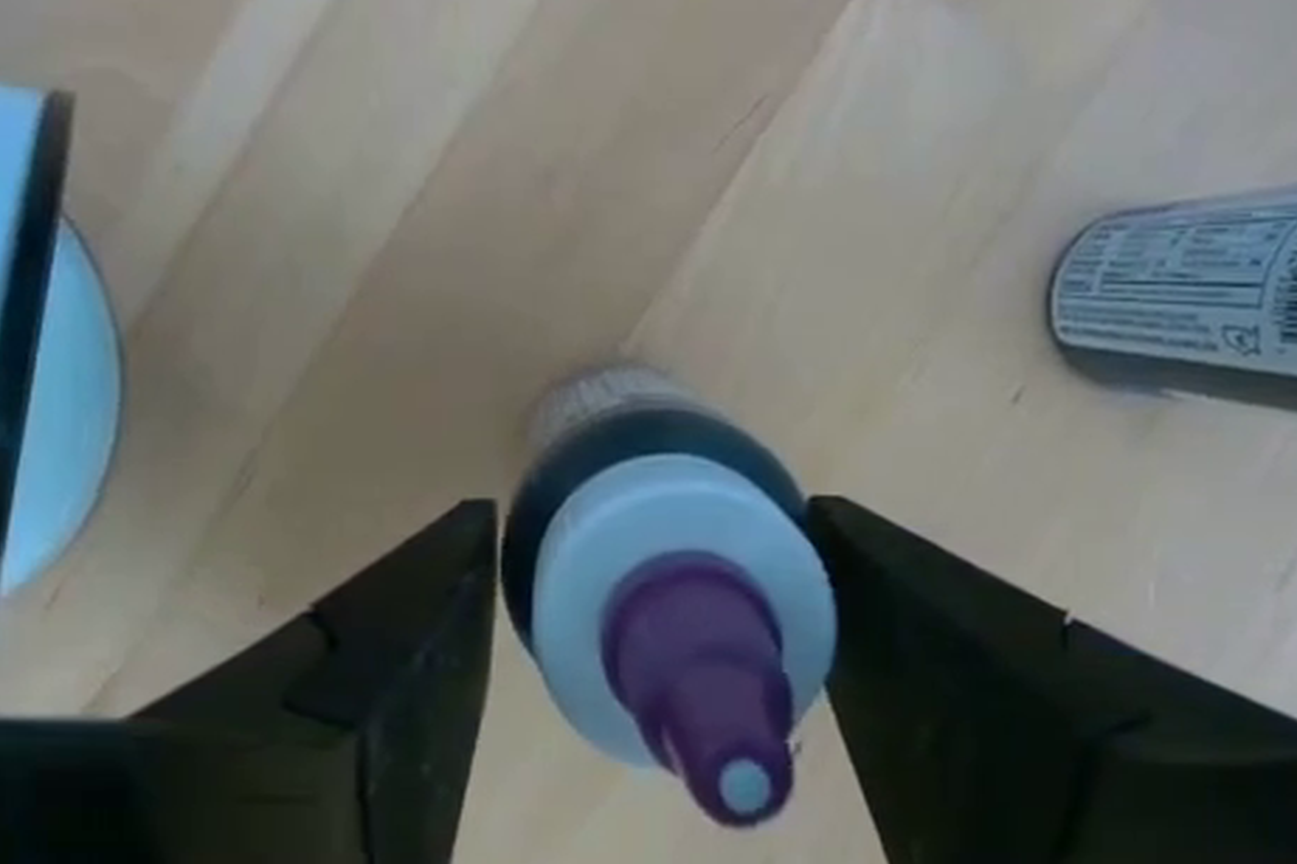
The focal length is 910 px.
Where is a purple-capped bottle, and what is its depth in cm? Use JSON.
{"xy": [665, 583], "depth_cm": 7.6}
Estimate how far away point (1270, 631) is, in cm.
17.6
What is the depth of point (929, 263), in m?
0.171
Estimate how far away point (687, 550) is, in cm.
7.9
